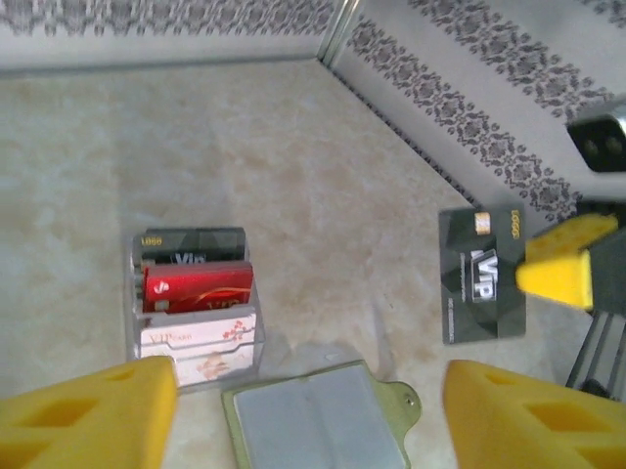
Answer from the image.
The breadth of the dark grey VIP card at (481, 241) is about 4.5 cm.
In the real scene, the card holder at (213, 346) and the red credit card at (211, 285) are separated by 5.0 cm, point to point.
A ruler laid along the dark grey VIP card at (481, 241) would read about 8.0 cm.
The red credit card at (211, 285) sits 32.2 cm from the camera.
